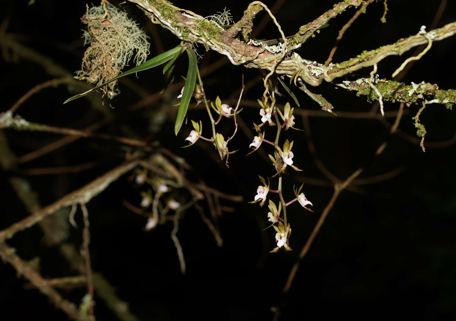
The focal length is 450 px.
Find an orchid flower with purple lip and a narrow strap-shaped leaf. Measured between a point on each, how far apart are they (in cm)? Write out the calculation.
Orchid flower with purple lip: pixel (261, 192), depth: about 38.9 cm
Narrow strap-shaped leaf: pixel (134, 70), depth: about 36.9 cm
Offset across the image: about 14.7 cm
Depth offset = 38.9 - 36.9 = 2.0 cm
Straight-line distance = sqrt(offset across the image^2 + depth offset^2) = sqrt(14.7^2 + 2.0^2) = 14.8 cm
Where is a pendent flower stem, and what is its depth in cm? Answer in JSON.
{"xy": [280, 174], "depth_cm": 38.3}
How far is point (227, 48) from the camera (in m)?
0.380
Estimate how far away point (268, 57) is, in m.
0.373
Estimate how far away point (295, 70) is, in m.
0.372
